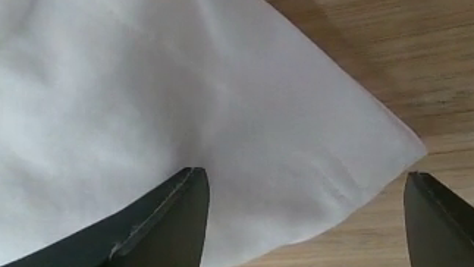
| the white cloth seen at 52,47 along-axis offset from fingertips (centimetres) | 0.8 |
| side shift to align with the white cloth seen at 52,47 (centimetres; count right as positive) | -5.3 |
